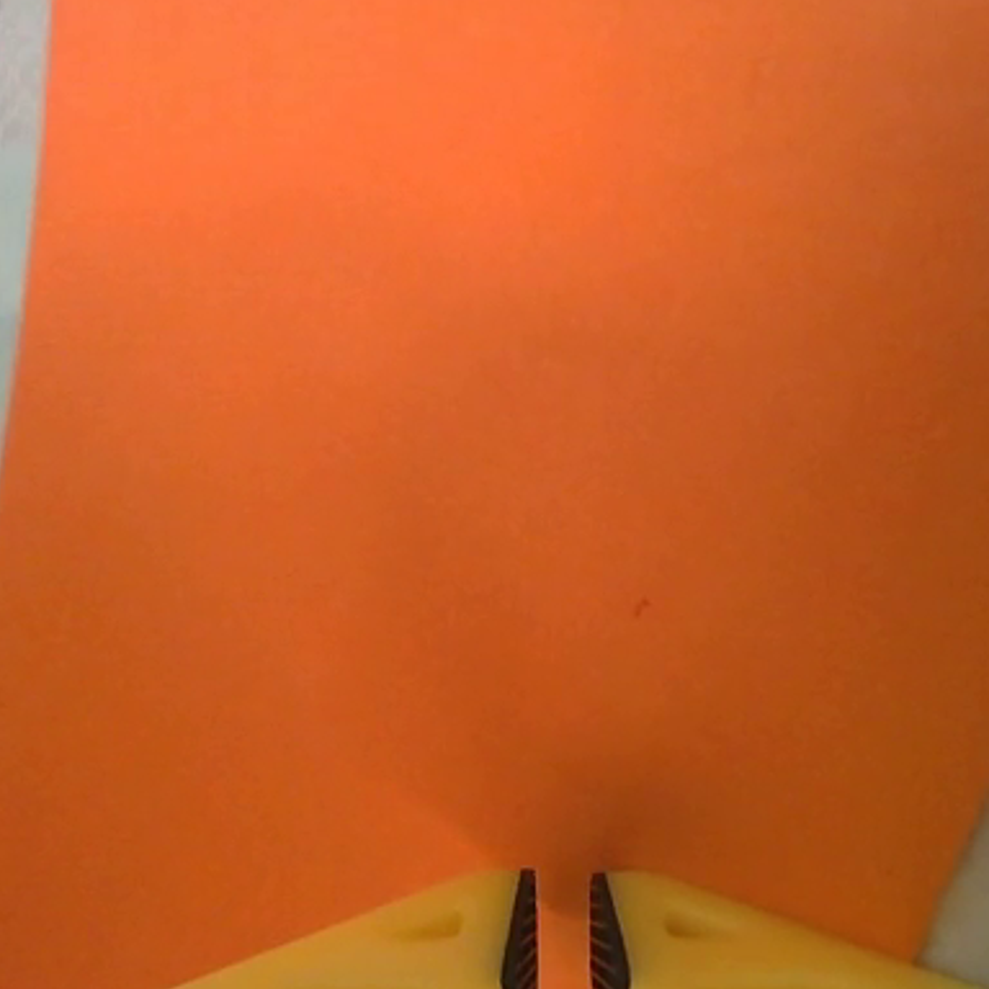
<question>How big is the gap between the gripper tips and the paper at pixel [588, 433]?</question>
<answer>4.7 centimeters</answer>
